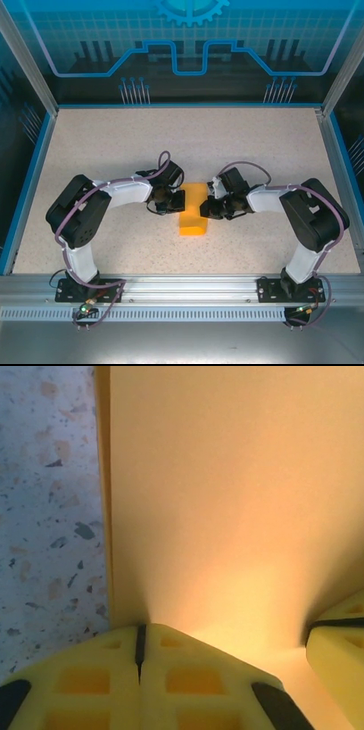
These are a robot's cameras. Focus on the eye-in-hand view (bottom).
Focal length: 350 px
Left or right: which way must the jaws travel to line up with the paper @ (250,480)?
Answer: right
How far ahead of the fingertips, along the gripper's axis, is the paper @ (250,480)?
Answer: 1.5 cm
